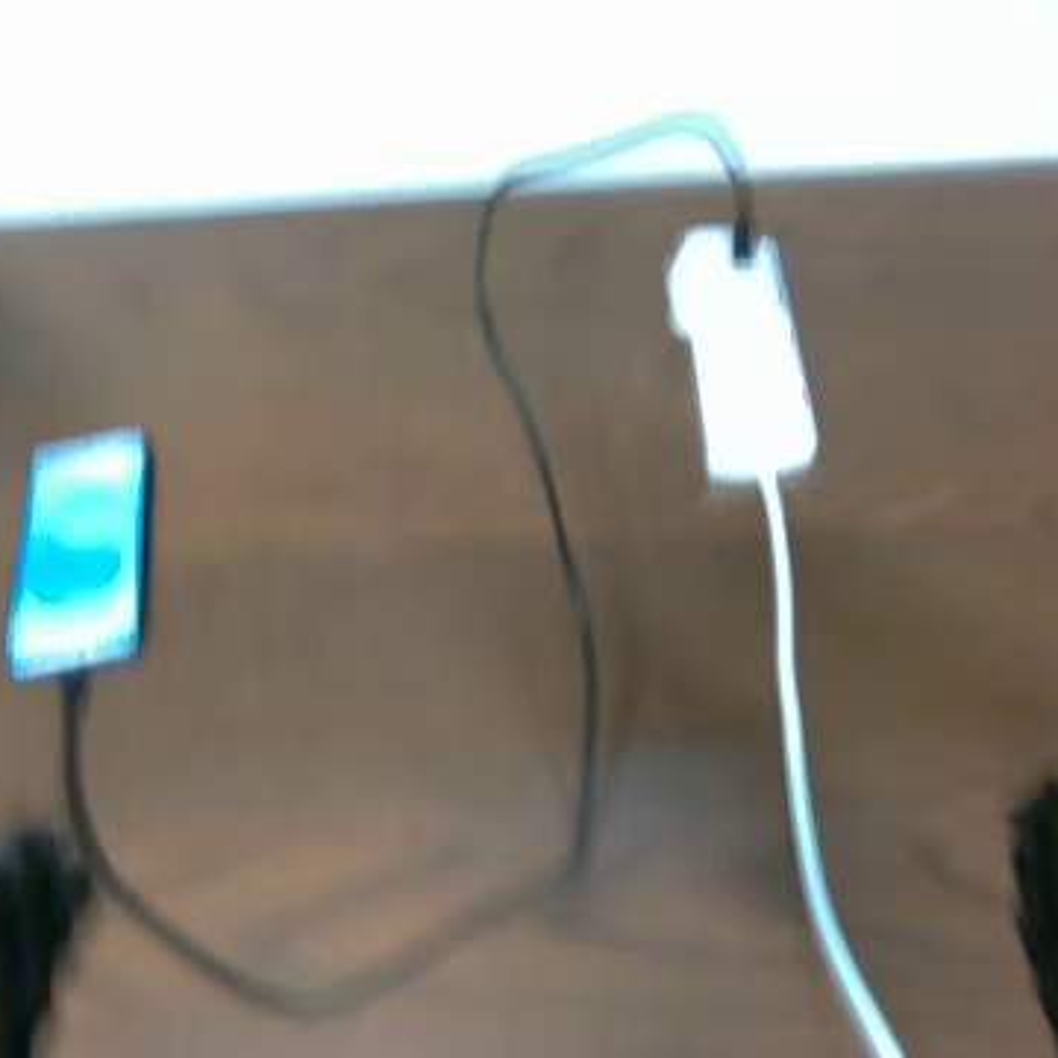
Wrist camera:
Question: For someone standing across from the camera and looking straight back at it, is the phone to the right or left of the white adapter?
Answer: right

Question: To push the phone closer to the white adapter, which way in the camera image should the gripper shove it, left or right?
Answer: right

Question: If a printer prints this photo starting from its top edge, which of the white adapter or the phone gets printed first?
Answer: the white adapter

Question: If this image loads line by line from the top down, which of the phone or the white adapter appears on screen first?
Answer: the white adapter

